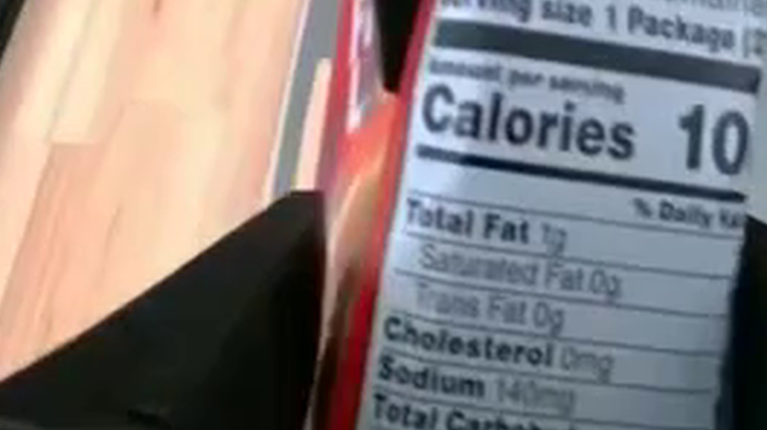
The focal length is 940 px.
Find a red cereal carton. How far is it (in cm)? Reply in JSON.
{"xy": [582, 129], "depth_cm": 8.0}
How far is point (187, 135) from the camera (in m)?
0.358
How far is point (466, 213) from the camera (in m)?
0.079
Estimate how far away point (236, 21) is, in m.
0.376
